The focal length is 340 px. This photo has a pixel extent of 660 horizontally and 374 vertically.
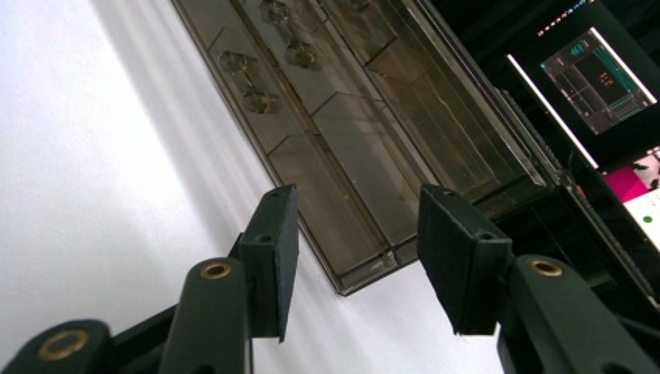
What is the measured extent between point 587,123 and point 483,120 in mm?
1713

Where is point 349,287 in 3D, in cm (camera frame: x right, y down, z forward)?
(0.9, 4.8, 16.0)

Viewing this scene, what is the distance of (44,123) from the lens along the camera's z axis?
0.365 feet

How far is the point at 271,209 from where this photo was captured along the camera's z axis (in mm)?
85

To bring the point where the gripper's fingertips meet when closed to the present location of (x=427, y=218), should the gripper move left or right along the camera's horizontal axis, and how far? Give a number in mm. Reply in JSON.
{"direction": "right", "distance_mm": 18}

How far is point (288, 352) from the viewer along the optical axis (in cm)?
13.1

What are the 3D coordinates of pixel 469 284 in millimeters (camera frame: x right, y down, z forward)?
(30, 21, 72)

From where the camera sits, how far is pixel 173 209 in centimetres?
12.9

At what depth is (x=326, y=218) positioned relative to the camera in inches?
6.40

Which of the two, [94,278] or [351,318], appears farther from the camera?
[351,318]

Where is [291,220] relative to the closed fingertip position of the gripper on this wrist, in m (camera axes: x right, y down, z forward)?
(-0.019, 0.002, -0.022)

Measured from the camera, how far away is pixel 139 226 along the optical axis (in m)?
0.12

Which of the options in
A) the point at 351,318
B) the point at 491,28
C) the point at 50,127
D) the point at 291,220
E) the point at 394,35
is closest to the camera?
the point at 291,220

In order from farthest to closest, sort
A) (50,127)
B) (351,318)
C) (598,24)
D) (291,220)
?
(598,24) > (351,318) > (50,127) > (291,220)

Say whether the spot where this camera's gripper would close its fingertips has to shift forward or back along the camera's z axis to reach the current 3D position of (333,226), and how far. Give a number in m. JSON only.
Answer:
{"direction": "forward", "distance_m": 0.049}

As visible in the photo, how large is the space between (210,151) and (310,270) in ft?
0.24

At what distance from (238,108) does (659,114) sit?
1.69 meters

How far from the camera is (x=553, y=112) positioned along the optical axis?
1564 millimetres

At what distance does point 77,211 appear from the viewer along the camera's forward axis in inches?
4.12

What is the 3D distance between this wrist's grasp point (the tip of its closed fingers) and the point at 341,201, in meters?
0.04

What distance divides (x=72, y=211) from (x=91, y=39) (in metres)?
0.08

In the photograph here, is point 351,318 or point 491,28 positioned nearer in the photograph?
point 351,318

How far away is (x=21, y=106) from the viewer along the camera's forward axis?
109 mm

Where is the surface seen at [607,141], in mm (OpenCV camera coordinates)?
(1135, -186, 1368)

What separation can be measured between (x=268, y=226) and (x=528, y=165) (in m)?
0.09

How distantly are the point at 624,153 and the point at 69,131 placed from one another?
67.88 inches

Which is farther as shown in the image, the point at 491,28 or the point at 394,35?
the point at 491,28
